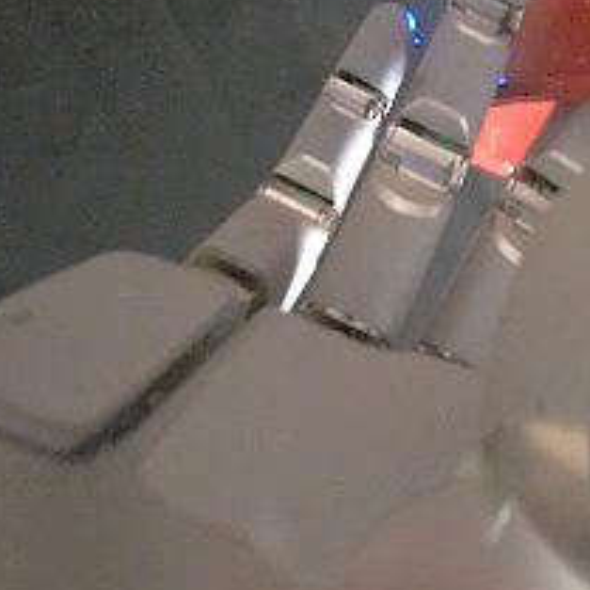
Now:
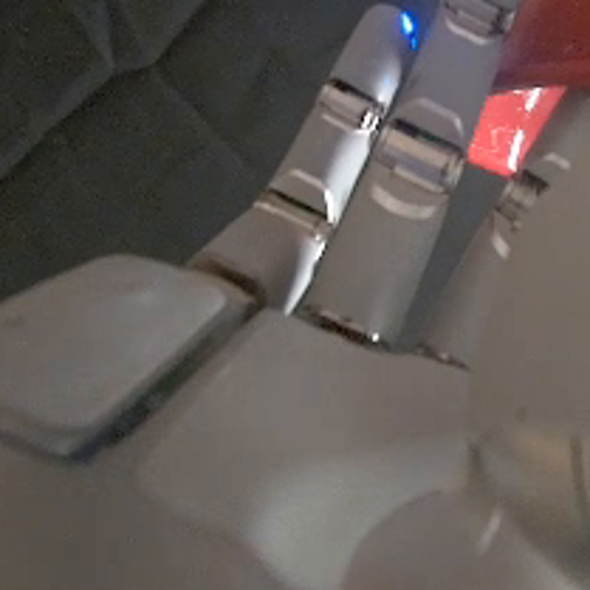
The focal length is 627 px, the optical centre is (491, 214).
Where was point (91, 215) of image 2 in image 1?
[21, 53]
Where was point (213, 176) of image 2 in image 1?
[158, 57]
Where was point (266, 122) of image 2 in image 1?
[227, 25]
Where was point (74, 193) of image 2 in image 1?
[10, 24]
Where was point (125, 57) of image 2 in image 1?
out of view
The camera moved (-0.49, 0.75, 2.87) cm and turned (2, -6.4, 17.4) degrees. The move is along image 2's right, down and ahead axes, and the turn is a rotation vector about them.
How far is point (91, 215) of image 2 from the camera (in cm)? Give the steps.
Match in image 1: (21, 53)
Lens distortion: small, but non-square pixels can throw off triangulation
Depth: about 57.0 cm
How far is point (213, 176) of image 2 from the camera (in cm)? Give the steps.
Match in image 1: (158, 57)
Lens distortion: small, but non-square pixels can throw off triangulation
Depth: about 57.3 cm
